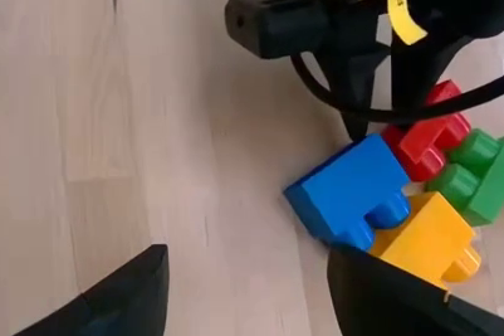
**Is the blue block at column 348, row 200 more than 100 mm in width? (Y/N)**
N.

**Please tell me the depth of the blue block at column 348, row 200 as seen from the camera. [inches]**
10

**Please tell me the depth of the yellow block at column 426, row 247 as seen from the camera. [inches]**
10

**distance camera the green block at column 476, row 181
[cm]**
26

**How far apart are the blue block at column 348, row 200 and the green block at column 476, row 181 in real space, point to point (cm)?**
9

